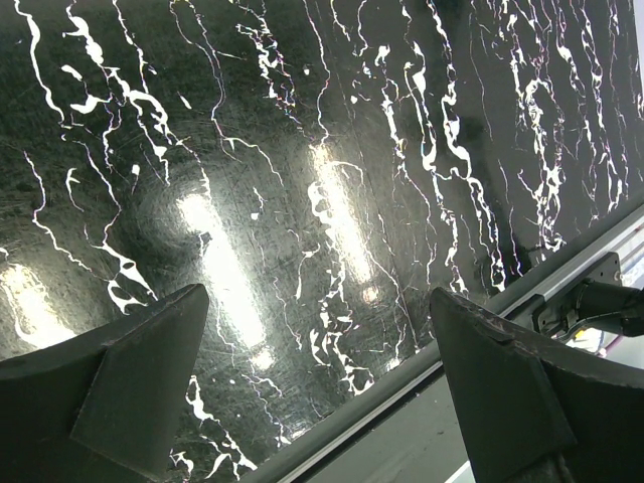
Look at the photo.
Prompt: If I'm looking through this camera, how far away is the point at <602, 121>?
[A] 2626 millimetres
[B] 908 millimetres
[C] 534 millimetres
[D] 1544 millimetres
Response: C

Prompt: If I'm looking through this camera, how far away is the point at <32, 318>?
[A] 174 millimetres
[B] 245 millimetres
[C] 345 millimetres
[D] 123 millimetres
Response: B

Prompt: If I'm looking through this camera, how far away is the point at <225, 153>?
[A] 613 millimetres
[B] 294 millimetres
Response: B

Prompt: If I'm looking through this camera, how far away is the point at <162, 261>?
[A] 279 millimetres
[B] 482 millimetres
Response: A

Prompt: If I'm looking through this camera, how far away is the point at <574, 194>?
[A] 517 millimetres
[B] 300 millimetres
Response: A

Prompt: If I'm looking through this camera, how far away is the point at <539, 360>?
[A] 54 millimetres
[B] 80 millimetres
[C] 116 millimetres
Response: B

